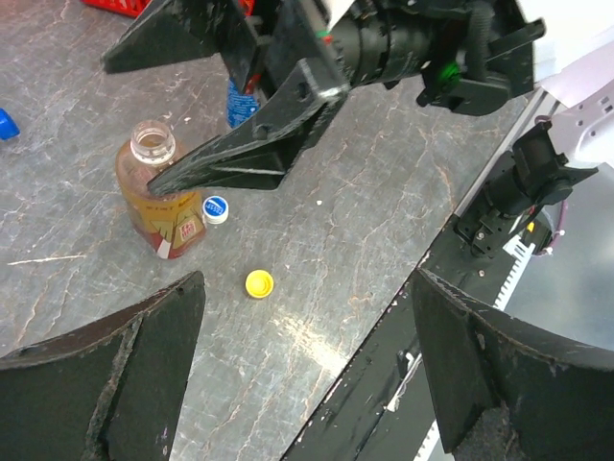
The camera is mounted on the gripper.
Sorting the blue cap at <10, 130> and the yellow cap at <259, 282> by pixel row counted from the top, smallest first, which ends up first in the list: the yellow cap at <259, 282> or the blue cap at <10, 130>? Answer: The blue cap.
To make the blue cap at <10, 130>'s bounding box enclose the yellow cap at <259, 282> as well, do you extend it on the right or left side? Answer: Right.
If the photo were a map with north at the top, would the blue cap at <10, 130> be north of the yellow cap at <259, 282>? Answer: Yes.
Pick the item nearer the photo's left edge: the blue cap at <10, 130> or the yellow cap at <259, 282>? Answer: The blue cap.
